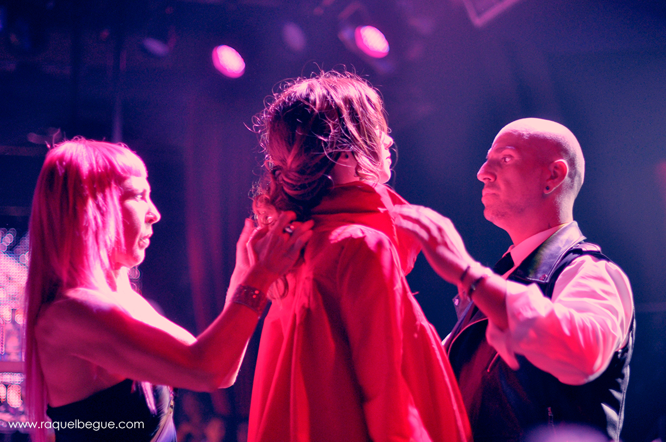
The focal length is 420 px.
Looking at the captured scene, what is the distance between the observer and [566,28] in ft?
9.72

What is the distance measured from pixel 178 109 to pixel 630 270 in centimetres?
408

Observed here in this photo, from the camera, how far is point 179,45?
11.7 feet

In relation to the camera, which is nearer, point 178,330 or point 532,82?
point 178,330

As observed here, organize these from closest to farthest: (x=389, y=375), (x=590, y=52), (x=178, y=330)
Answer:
(x=389, y=375) < (x=178, y=330) < (x=590, y=52)

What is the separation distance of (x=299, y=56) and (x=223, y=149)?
108cm

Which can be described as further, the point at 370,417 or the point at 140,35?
the point at 140,35

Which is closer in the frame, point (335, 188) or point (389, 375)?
point (389, 375)

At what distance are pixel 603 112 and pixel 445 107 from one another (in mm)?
1196

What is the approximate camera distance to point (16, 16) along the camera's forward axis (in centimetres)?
307

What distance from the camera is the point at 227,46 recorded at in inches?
136

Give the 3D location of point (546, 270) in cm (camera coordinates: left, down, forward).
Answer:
(-65, 15, 126)

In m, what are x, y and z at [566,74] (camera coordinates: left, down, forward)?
(-1.78, -1.12, 3.17)

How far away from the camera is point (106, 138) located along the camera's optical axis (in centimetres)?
355

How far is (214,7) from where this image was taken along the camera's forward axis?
11.1ft

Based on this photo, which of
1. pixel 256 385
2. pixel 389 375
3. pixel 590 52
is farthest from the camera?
pixel 590 52

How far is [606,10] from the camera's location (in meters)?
2.84

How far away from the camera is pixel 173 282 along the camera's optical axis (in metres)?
3.88

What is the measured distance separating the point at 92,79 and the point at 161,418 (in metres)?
3.46

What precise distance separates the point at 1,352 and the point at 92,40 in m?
2.72

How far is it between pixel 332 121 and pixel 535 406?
37.7 inches

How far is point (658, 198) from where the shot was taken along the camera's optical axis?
3.20 meters

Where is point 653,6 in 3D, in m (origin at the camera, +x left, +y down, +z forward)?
(-2.13, -1.43, 2.76)
